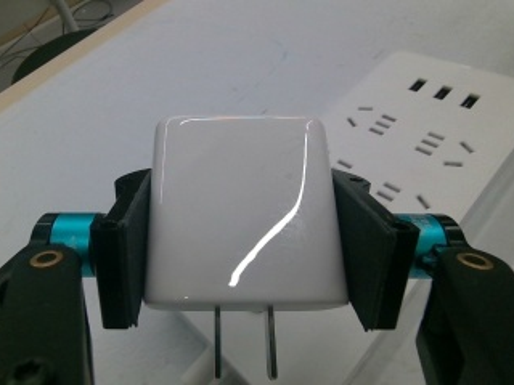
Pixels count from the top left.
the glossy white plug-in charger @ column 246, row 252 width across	0.040 metres
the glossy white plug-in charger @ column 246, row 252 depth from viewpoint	0.072 metres
